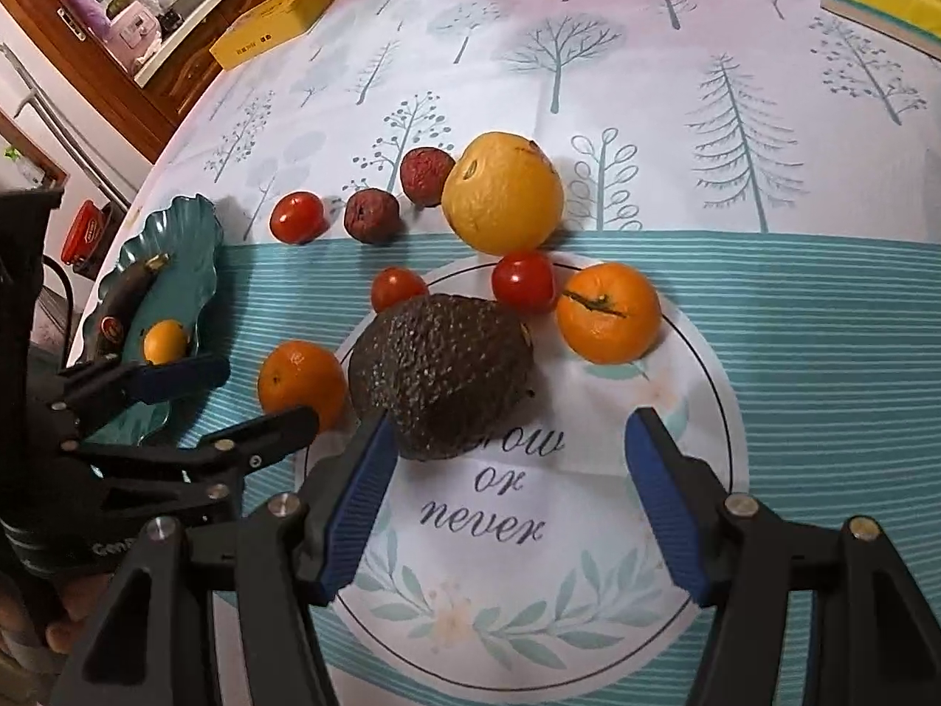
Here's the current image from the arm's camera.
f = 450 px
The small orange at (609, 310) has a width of 0.039 m.
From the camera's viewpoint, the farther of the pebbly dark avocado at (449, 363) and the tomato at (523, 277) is the tomato.
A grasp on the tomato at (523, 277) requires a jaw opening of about 0.027 m.
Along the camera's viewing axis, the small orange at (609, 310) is 0.154 m out.
